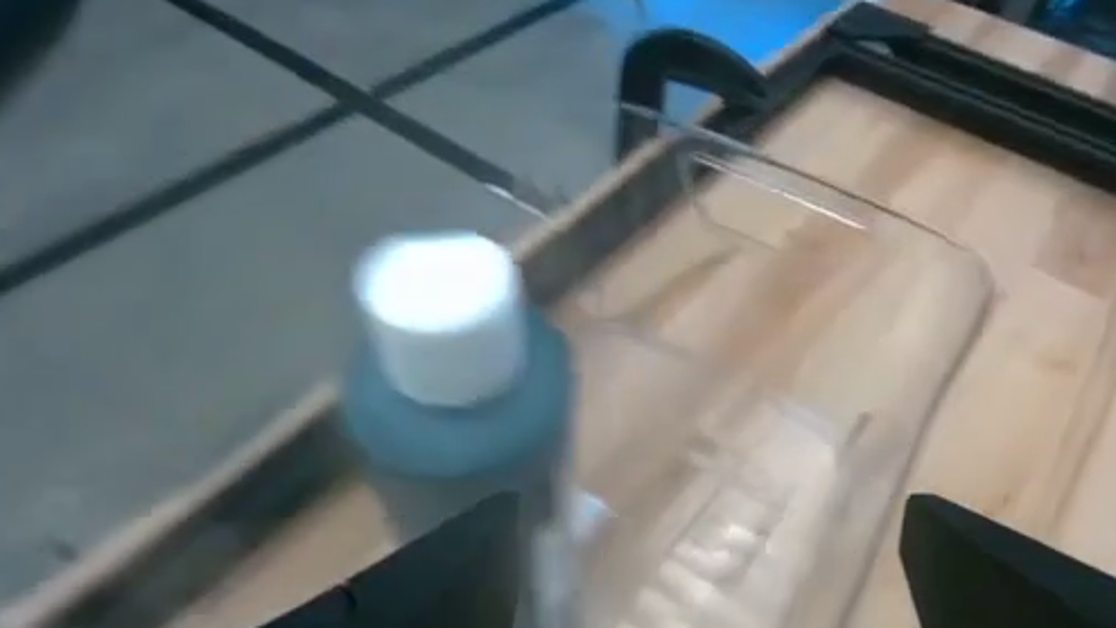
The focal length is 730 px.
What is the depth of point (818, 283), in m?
0.384
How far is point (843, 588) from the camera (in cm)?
27.9
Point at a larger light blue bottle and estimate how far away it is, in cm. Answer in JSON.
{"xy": [459, 391], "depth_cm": 14.2}
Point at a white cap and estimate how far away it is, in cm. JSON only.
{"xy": [439, 281], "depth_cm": 13.4}
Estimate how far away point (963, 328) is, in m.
0.373
